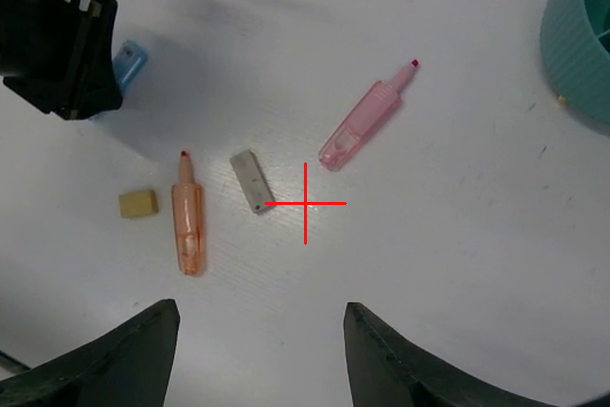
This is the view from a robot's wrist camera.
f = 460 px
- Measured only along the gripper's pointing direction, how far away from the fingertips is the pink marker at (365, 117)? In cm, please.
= 25.1
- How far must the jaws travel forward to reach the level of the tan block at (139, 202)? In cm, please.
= 22.6
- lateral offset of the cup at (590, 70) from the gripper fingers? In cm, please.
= right by 21.2
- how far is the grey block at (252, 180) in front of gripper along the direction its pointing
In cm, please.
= 22.6
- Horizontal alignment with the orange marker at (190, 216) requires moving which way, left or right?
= left
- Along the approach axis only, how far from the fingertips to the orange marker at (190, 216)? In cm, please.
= 20.8
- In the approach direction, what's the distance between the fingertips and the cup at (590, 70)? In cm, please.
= 20.3
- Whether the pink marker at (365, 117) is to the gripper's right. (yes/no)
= yes
